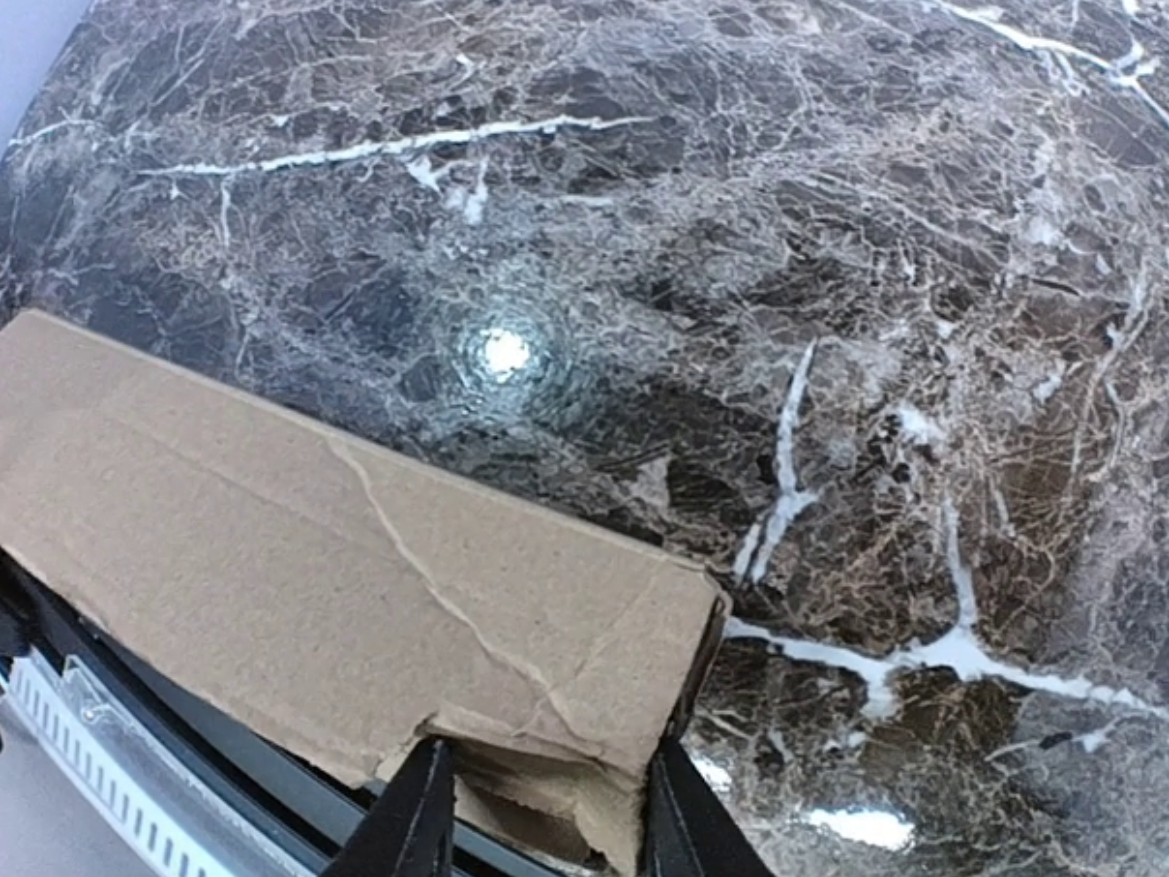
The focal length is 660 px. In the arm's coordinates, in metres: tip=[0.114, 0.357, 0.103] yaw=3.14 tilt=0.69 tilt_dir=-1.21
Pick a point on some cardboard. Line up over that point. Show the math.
Cardboard: pixel (357, 599)
Going straight down, the gripper lands at: (549, 768)
Gap right in the image ≈ -0.028 m
Gap up in the image ≈ 0.027 m
Image right, in the arm's axes = (cos(yaw), sin(yaw)) = (cos(3.14), sin(3.14)) = (-1.000, 0.002)
Image up, in the arm's axes = (-sin(yaw), cos(yaw)) = (-0.002, -1.000)
Move = gap right × image right + gap up × image up = -0.028 × (-1.000, 0.002) + 0.027 × (-0.002, -1.000) = (0.028, -0.027) m
Goal = tip + move = (0.114, 0.357) + (0.028, -0.027) = (0.142, 0.330) m
Distance to move = √(0.028² + (-0.027)²) = 0.039 m
Lined up already (within 0.02 m)? 0.039 ≥ 0.02, so no
